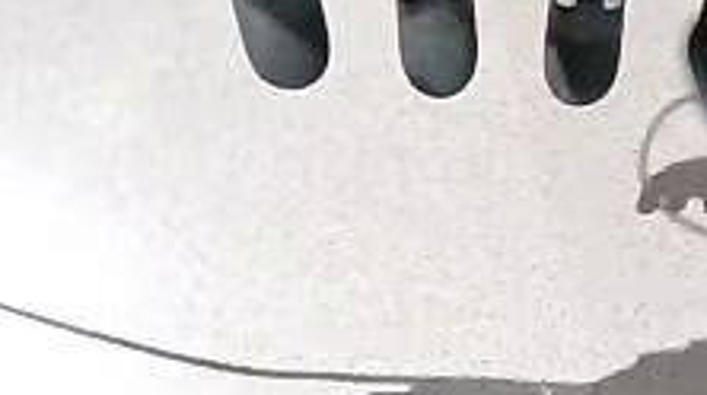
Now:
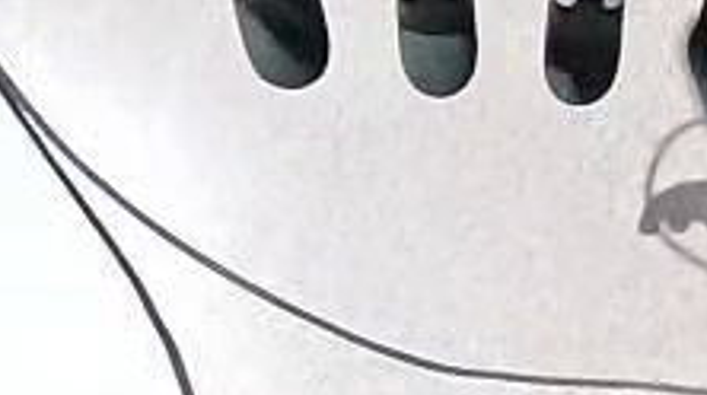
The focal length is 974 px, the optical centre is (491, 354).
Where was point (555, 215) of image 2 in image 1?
[346, 198]
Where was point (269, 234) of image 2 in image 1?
[54, 269]
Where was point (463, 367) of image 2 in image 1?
[281, 366]
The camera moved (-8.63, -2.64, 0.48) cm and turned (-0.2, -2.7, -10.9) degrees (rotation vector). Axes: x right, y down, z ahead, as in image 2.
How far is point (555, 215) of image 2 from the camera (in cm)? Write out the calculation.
Same point in image 1: (346, 198)
Lens distortion: small
With the camera's turn undone = (346, 198) rotated by (0.2, 2.7, 10.9) degrees = (424, 175)
Shift in x = 424 - 555 = -131 px
Pixels from centre = 424 - 491 = -67 px
Depth = (focal length × move right - pixels from centre × move ahead) / shift = (974 × (-8.63) - (-67) × 0.48) / (-131) = (-8405.62 - (-32.16)) / (-131) = -8373.46 / (-131) = 63.9 cm
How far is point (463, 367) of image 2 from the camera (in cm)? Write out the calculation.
Same point in image 1: (281, 366)
Lens distortion: small
With the camera's turn undone = (281, 366) rotated by (0.2, 2.7, 10.9) degrees = (330, 327)
Shift in x = 330 - 463 = -133 px
Pixels from centre = 330 - 491 = -161 px
Depth = (focal length × move right - pixels from centre × move ahead) / shift = (974 × (-8.63) - (-161) × 0.48) / (-133) = (-8405.62 - (-77.28)) / (-133) = -8328.34 / (-133) = 62.6 cm
